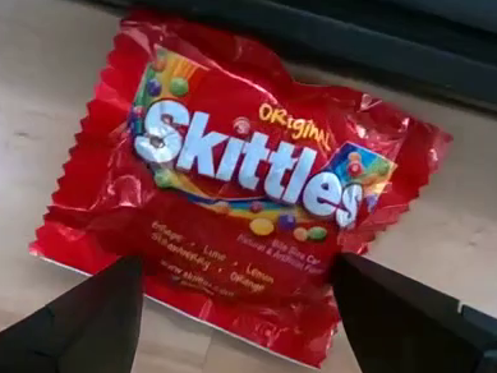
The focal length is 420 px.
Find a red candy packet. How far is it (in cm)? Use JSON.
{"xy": [244, 171], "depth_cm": 9.5}
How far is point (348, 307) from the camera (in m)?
0.097
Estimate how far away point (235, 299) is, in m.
0.109
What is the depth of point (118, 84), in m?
0.098
